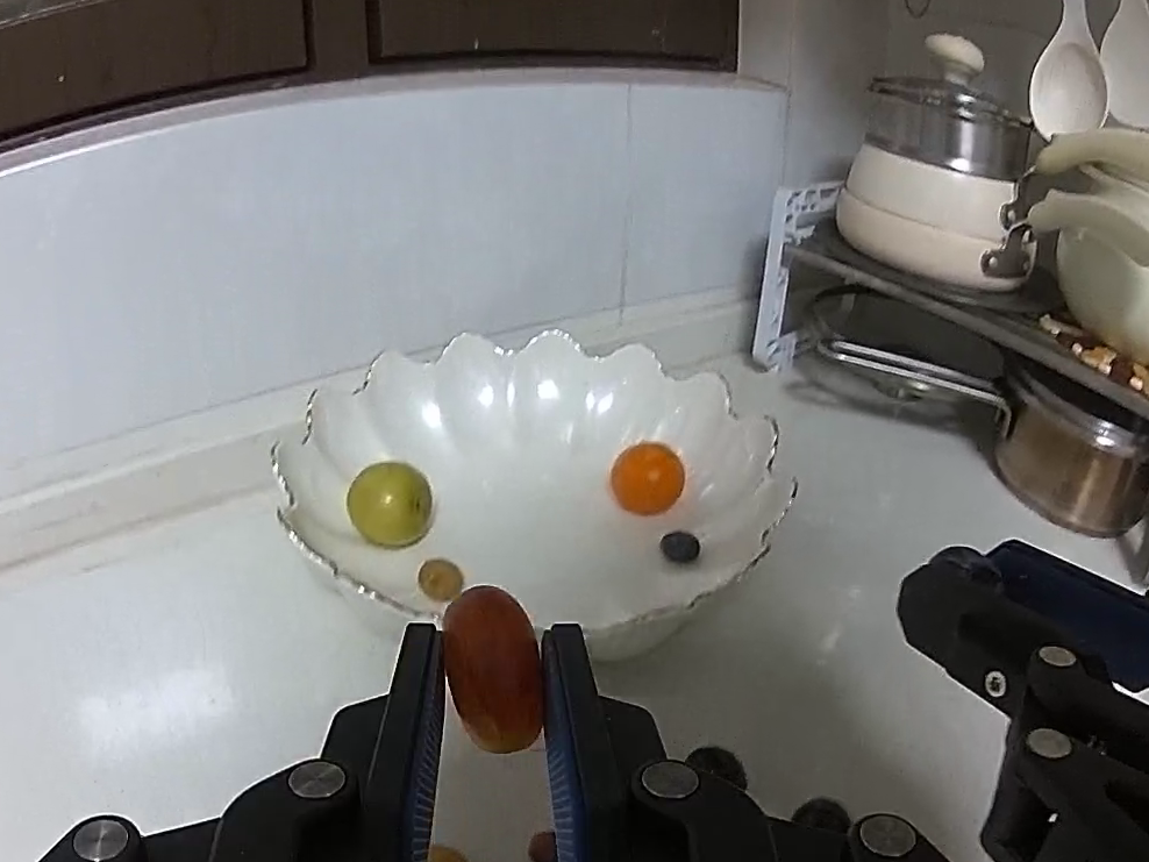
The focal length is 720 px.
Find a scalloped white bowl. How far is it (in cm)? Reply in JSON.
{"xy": [514, 435], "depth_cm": 49.4}
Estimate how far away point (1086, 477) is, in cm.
37.9
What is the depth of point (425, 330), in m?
0.50
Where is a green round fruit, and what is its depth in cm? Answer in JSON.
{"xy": [392, 504], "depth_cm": 38.8}
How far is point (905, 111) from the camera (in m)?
0.41
